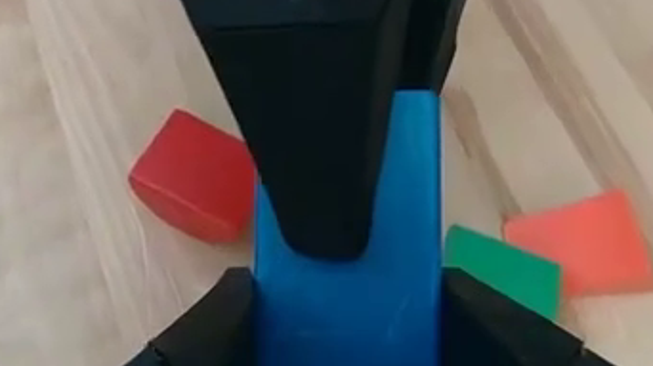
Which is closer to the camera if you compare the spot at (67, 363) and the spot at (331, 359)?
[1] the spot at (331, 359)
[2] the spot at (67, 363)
[1]
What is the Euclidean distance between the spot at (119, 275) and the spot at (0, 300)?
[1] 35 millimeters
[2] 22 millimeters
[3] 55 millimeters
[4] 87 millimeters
[1]
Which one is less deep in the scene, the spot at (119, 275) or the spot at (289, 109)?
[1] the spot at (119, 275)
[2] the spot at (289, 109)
[2]
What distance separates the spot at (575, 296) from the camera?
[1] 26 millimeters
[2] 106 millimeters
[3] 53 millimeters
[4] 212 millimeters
[4]
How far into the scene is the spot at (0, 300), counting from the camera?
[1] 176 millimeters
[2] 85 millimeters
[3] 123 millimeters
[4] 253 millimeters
[1]
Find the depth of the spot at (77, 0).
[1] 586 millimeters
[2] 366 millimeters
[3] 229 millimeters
[3]
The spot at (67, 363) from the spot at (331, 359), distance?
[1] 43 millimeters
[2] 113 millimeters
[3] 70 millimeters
[2]
